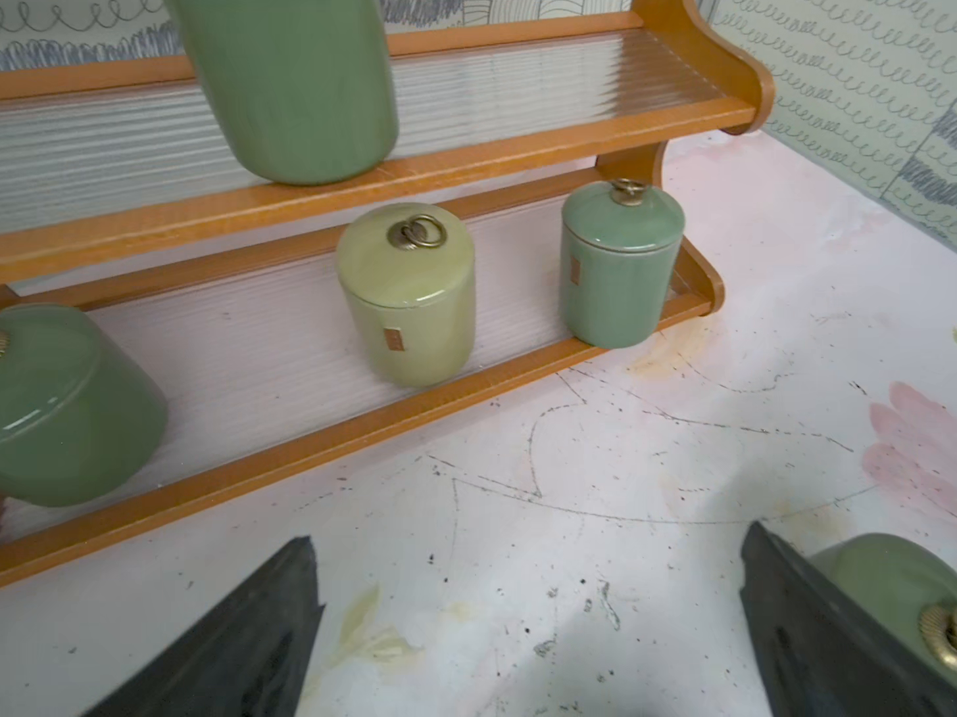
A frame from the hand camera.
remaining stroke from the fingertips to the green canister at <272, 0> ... 4.3 inches.
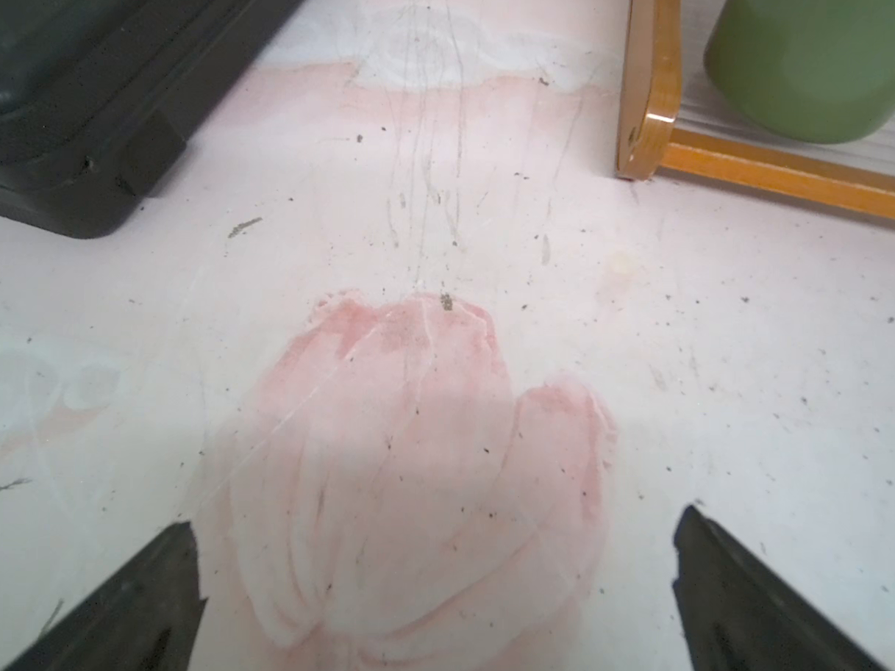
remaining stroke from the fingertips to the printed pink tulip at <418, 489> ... 1.5 inches.
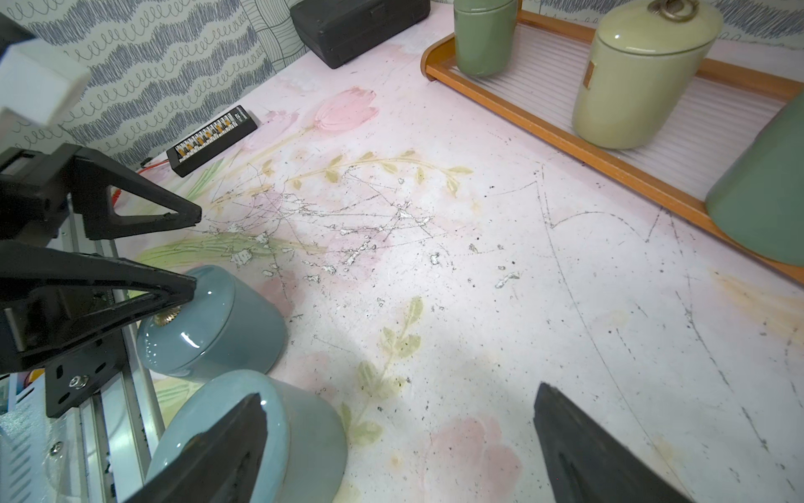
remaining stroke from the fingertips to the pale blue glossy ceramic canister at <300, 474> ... 0.8 inches.
